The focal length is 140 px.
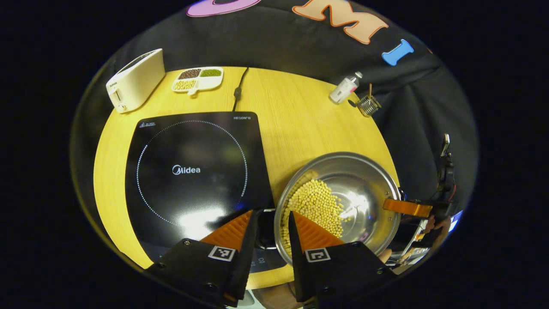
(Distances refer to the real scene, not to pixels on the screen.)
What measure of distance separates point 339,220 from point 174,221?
321mm

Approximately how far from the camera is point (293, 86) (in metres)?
0.439

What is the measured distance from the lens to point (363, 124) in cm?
50.0

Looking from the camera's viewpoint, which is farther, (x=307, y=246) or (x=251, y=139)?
(x=251, y=139)

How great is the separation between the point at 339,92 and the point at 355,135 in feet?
0.638

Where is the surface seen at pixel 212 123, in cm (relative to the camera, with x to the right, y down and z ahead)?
(-11.7, -7.5, 23.4)

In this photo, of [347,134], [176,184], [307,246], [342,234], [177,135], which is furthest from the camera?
[347,134]

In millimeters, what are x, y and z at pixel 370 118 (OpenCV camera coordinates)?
(505, -239, 560)

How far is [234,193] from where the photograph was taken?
0.202 m

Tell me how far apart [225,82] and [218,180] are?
0.358 m

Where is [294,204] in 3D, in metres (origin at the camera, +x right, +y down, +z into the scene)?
(0.038, 0.093, 0.232)

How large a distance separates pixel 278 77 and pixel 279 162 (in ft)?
1.264

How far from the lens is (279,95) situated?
394mm

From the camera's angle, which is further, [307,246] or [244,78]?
[244,78]

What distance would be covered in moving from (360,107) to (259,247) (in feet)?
2.364

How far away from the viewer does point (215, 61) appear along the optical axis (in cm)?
34.6

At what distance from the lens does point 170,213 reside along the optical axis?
0.493 feet

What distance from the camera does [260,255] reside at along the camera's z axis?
6.80 inches

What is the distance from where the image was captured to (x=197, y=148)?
0.208 m

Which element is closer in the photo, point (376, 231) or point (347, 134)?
point (376, 231)

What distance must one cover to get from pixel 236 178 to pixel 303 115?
295 mm

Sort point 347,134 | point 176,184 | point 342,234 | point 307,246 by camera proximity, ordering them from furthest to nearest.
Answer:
point 347,134, point 342,234, point 176,184, point 307,246

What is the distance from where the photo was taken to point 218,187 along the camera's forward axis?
19.7 cm
